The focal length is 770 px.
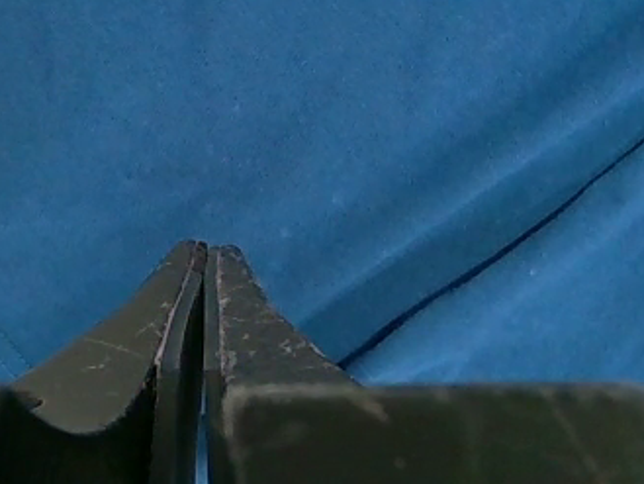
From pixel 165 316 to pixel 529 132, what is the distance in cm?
15.0

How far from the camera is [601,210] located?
0.756 feet

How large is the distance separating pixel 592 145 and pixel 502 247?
39mm

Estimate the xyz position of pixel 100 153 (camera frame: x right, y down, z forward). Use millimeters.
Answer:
(-64, -25, 215)

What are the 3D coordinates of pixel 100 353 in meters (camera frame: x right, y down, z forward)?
(-0.026, 0.013, 0.089)

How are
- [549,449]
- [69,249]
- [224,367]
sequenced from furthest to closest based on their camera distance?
[69,249]
[224,367]
[549,449]

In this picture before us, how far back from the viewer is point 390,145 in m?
0.22

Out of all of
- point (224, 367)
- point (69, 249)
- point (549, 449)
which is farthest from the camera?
point (69, 249)

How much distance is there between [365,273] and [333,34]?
7.2 cm

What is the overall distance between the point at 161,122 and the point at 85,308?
0.06 metres

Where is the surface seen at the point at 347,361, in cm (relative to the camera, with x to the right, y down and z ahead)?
(0.7, 3.7, 24.8)

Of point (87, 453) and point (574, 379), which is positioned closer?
point (87, 453)

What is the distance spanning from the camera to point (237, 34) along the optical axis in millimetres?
206

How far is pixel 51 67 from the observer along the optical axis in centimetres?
20.4

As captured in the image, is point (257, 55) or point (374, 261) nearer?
point (257, 55)

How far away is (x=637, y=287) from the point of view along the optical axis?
9.81 inches

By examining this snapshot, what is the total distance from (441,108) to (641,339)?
103mm

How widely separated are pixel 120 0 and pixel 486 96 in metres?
0.10

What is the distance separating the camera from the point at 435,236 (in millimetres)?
233

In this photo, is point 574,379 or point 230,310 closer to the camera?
point 230,310

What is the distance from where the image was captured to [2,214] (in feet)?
0.72

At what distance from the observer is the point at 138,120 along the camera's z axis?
0.21m

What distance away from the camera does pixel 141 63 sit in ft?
0.68
